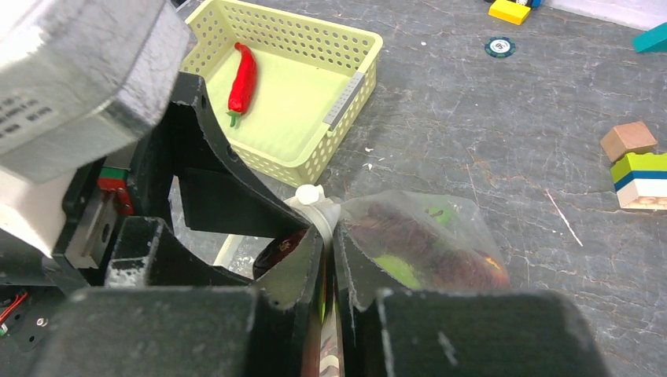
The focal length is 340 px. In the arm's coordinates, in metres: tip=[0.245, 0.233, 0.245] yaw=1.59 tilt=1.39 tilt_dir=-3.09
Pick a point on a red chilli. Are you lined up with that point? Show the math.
Red chilli: at (244, 84)
Going straight down, the gripper lands at: (328, 227)
Offset right in the picture ≈ -0.162 m
Offset up in the picture ≈ 0.315 m
Picture right, in the arm's axes = (cos(yaw), sin(yaw)) = (cos(1.59), sin(1.59)) = (-0.019, 1.000)
Picture up, in the arm's axes = (-sin(yaw), cos(yaw)) = (-1.000, -0.019)
Move = offset right × picture right + offset up × picture up = -0.162 × (-0.019, 1.000) + 0.315 × (-1.000, -0.019) = (-0.312, -0.168) m
New position = tip + move = (0.245, 0.233) + (-0.312, -0.168) = (-0.067, 0.065) m
Length of the move = √((-0.312)² + (-0.168)²) = 0.354 m
Lined up (within 0.02 m)? 0.354 ≥ 0.02, so no
